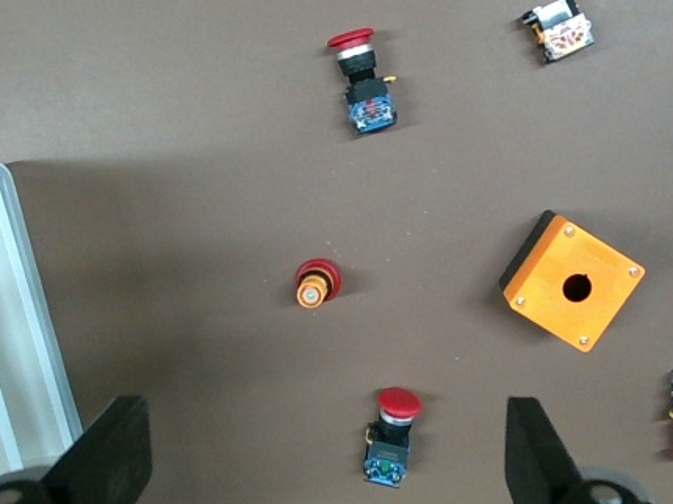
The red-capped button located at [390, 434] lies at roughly 20.6 inches from the camera.
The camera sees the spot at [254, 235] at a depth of 20.6 inches.
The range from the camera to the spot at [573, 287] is 18.0 inches.
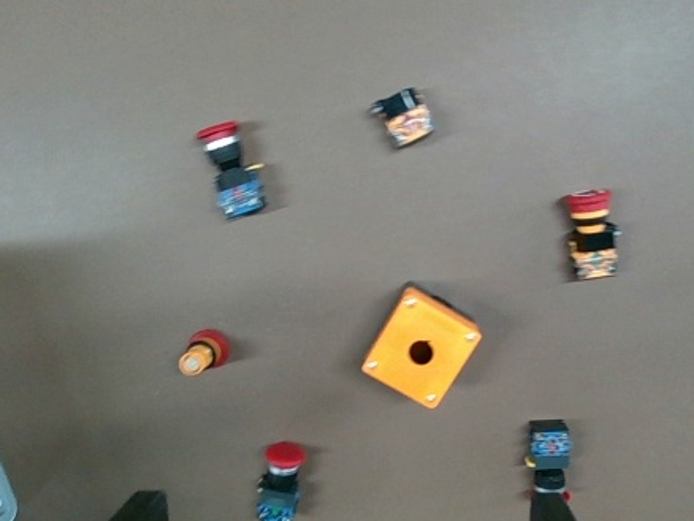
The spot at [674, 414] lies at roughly 21.8 inches from the camera.
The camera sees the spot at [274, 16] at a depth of 21.3 inches.
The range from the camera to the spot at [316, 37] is 21.3 inches.
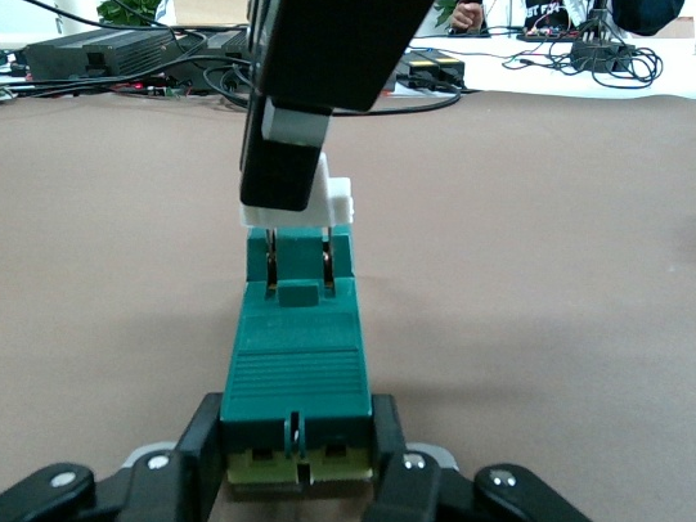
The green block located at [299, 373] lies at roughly 5.9 inches from the camera.
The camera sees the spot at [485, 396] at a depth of 7.2 inches.
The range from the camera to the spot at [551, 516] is 3.8 inches.
